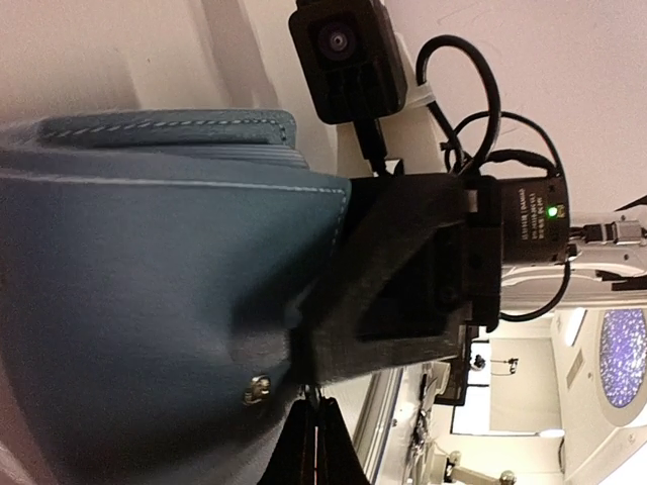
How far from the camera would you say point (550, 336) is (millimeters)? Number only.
4673

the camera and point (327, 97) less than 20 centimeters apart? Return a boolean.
true

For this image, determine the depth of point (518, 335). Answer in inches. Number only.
195.5

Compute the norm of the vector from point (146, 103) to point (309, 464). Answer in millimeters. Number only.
107

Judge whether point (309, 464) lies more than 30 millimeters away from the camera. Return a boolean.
true

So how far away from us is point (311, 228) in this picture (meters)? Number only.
0.076

